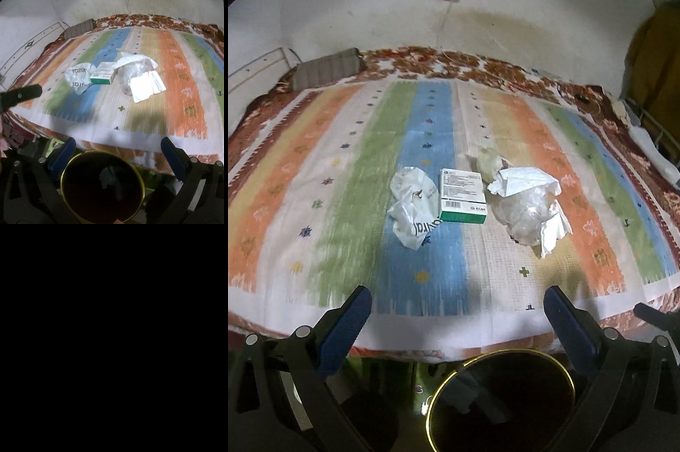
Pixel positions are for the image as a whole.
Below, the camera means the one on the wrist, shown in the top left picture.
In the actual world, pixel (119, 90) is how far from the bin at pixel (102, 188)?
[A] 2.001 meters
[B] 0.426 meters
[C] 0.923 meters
B
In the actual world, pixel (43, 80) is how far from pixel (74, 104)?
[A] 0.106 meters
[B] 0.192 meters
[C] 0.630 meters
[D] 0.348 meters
D
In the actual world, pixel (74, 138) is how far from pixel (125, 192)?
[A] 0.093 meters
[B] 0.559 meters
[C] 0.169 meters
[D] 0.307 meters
D
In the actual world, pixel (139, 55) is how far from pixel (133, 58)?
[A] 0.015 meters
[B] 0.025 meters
B
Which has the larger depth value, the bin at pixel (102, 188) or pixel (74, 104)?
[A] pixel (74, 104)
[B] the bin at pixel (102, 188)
B
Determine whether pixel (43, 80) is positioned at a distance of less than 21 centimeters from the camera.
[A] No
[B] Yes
A
